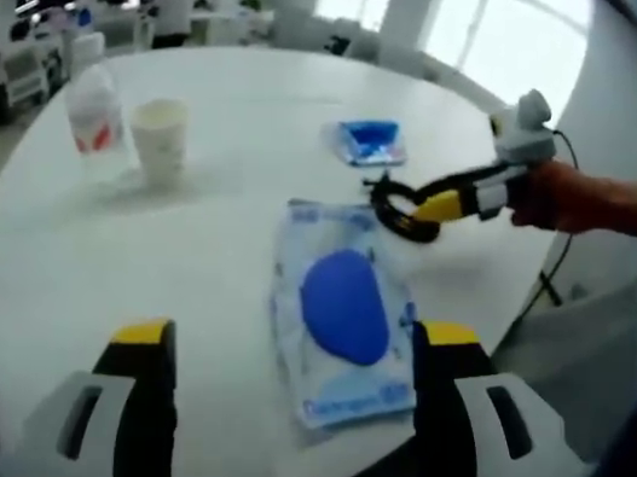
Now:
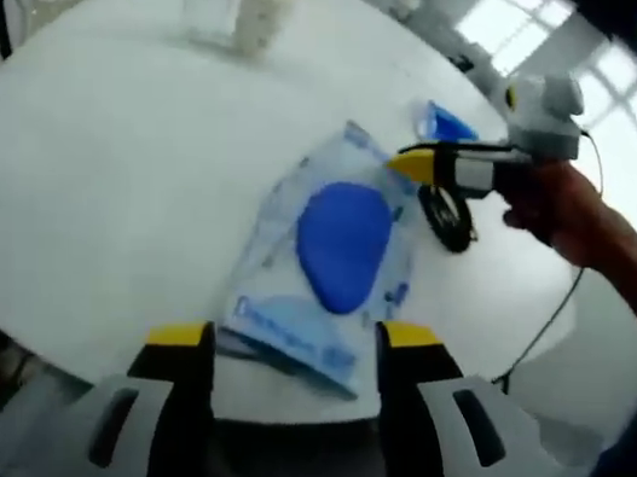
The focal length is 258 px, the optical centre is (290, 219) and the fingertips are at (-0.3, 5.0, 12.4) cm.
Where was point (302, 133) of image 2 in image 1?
[256, 232]
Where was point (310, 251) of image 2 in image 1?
[327, 336]
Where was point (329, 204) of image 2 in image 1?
[318, 287]
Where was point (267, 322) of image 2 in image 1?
[332, 406]
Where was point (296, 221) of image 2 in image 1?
[303, 321]
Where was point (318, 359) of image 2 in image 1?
[381, 403]
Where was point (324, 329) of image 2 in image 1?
[372, 380]
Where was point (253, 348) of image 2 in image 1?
[334, 429]
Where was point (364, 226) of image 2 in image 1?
[353, 284]
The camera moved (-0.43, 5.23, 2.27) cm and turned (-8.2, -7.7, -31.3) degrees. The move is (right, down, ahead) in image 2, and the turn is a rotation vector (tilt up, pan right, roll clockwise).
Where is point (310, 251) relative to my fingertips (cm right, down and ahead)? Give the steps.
Same point in image 1: (327, 336)
Lens distortion: too large to triangulate
Estimated depth ≈ 16.9 cm
Right of the camera = (x − centre x) × depth ÷ focal length = (310 − 290) × 16.9 ÷ 258 = 1.3 cm
Down from the camera = (y − centre y) × depth ÷ focal length = (251 − 219) × 16.9 ÷ 258 = 2.1 cm
Offset = (right, down, depth) − fingertips = (1.3, 2.1, 16.9) − (-0.3, 5.0, 12.4) = (1.6, -2.9, 4.5) cm
Would closing now pinch that exact spot? no
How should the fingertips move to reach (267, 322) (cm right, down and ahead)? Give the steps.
Same point in image 1: (332, 406)
Lens distortion: too large to triangulate
Estimated depth ≈ 13.6 cm
Right of the camera ≈ -1.3 cm
Down from the camera ≈ 5.7 cm
Offset = (right, down, depth) − fingertips = (-1.3, 5.7, 13.6) − (-0.3, 5.0, 12.4) = (-1.0, 0.7, 1.2) cm
Would closing now pinch that exact spot? maybe
